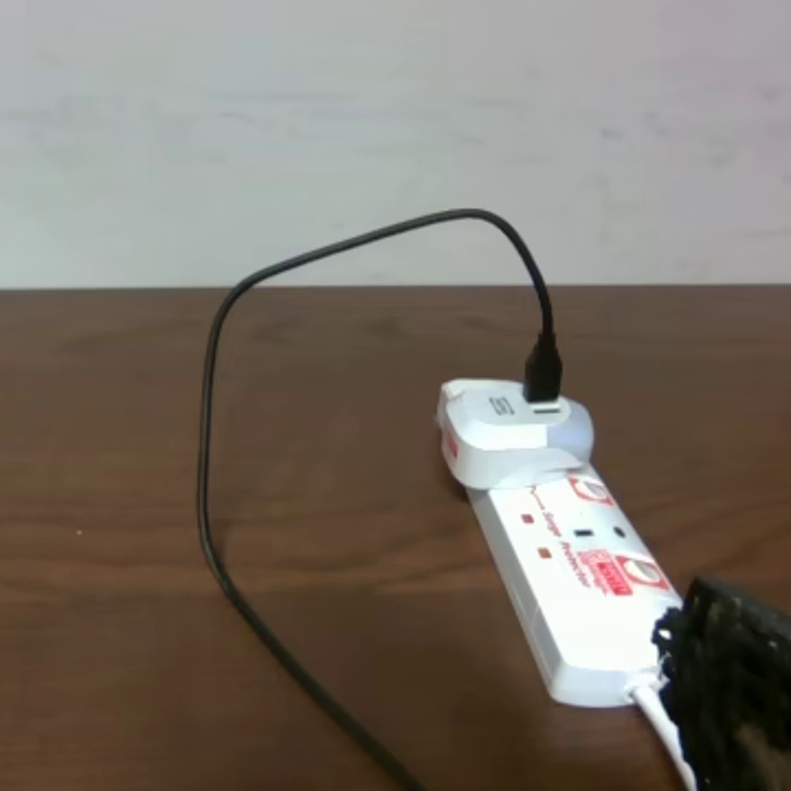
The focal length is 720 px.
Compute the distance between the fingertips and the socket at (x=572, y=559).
0.238m
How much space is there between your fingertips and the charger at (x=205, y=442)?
0.316m
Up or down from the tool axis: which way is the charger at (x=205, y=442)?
Down
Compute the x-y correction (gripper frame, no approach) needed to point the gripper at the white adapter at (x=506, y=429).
Right by 0.096m; down by 0.085m
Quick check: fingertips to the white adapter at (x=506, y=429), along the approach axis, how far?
0.228m
